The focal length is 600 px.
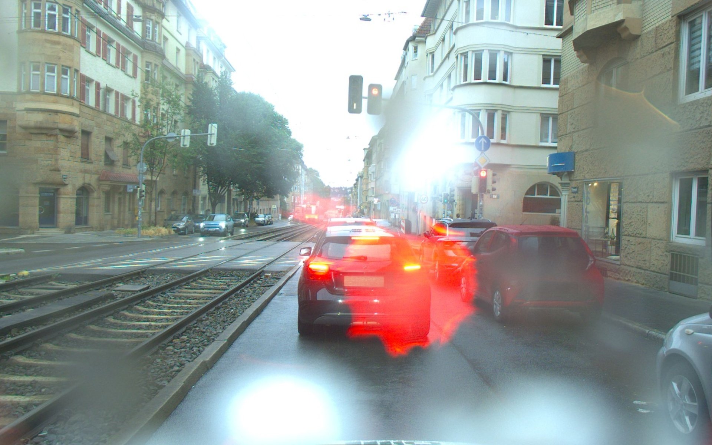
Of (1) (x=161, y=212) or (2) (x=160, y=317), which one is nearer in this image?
(2) (x=160, y=317)

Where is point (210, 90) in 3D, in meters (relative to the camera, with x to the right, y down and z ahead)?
(-14.57, -11.76, 57.49)

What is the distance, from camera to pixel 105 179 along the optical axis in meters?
39.7

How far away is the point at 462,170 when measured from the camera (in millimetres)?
35014

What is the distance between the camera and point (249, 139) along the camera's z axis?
56542 millimetres

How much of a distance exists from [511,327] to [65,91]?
107 ft

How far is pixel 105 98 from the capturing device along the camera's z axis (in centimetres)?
3999

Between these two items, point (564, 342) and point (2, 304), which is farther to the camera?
point (2, 304)

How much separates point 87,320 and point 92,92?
33.9 m

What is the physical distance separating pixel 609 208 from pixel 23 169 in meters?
31.0

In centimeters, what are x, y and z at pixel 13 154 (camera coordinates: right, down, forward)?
(-1962, -344, 3370)

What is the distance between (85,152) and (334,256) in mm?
34934

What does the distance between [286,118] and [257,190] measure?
9969 millimetres

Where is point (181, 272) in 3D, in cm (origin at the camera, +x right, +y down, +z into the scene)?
(-483, 137, 1599)

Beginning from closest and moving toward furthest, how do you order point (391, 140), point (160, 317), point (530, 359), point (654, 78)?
point (530, 359), point (160, 317), point (654, 78), point (391, 140)

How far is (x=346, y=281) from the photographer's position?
7.54 m

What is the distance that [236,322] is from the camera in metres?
8.35

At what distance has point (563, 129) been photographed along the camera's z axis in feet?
62.9

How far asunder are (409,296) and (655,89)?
924 cm

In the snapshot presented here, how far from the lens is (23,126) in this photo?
33.5 metres

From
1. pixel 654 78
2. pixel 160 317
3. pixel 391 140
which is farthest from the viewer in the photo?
pixel 391 140

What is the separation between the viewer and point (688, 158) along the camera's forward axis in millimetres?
12138
